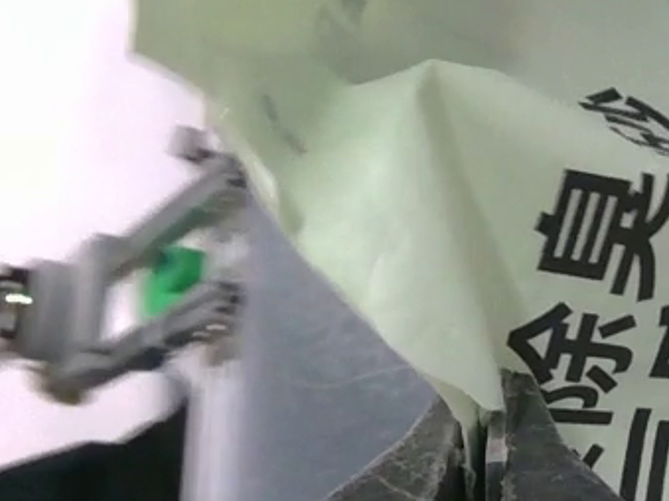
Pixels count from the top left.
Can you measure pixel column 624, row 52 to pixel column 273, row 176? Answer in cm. 9.2 cm
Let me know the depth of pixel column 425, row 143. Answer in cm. 13.9 cm
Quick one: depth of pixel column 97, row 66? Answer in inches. 112.0 in
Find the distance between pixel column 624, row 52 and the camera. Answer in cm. 18.5 cm
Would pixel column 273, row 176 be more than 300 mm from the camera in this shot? no
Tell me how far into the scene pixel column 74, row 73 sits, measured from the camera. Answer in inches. 110.4 in
